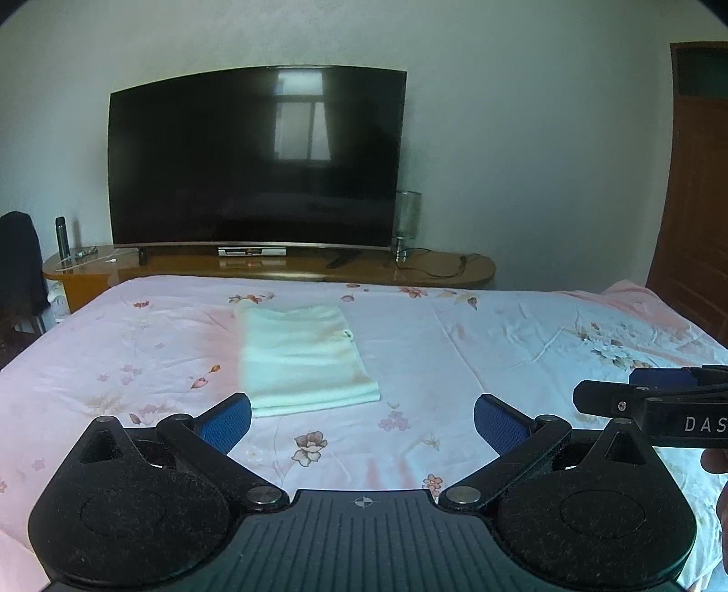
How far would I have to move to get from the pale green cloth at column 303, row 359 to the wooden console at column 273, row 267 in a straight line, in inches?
29.8 inches

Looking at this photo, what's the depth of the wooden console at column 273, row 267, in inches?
46.4 inches

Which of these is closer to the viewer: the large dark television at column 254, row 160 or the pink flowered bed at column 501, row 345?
The pink flowered bed

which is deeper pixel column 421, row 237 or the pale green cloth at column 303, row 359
Pixel column 421, row 237

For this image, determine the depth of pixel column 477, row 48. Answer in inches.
43.6 inches

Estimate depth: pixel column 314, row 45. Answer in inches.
43.3 inches

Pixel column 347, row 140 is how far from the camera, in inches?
42.5 inches

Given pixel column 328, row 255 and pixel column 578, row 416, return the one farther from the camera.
Pixel column 328, row 255

